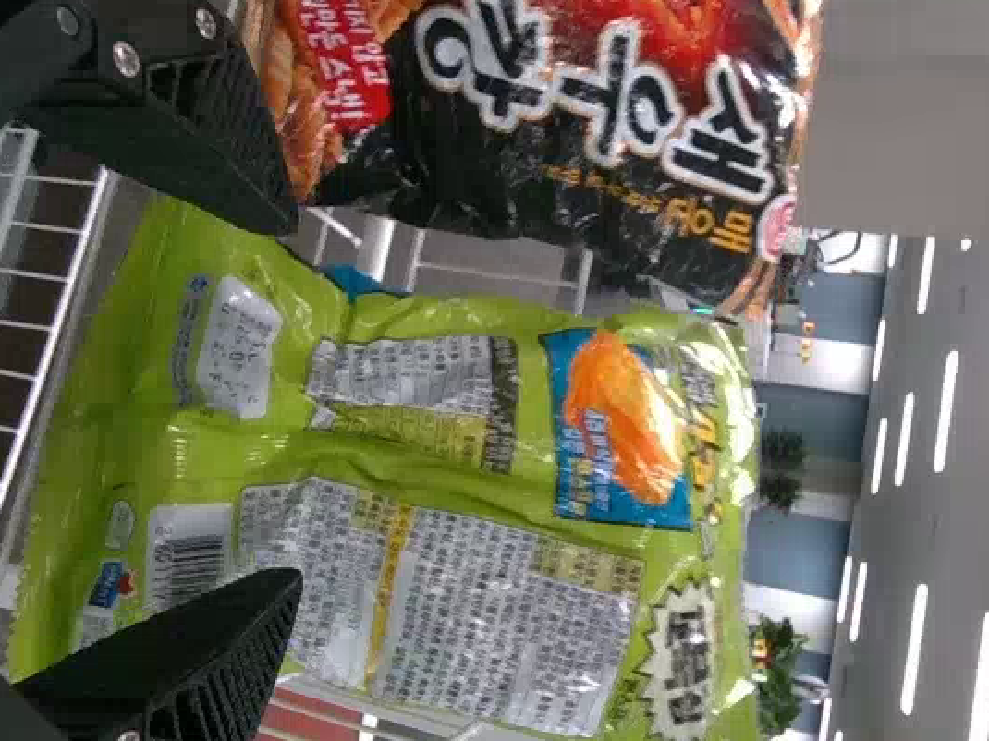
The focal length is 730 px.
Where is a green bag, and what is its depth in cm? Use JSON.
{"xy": [442, 514], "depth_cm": 21.7}
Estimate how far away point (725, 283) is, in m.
0.27
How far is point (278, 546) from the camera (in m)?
0.20
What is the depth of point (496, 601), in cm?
22.0
